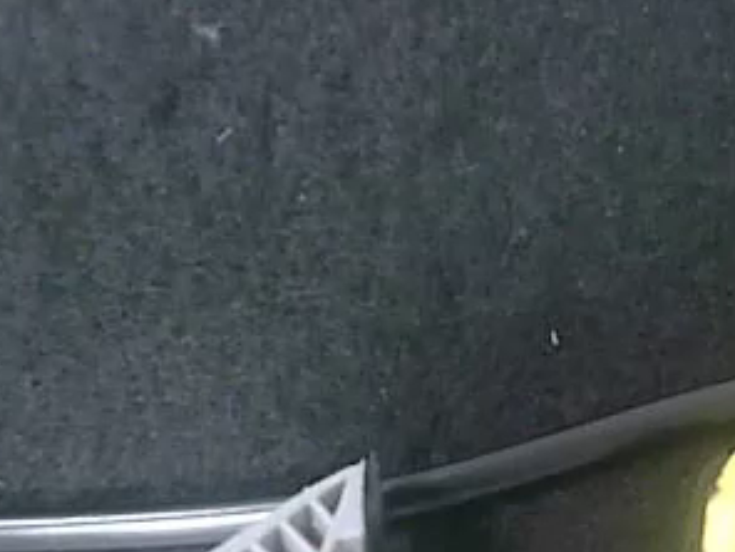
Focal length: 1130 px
[INFO] pixel (654, 200) z-depth: 13.2 cm
[INFO] distance from camera to pixel (257, 394): 13.5 cm
[INFO] straight-line distance pixel (103, 359) to pixel (257, 394): 1.9 cm
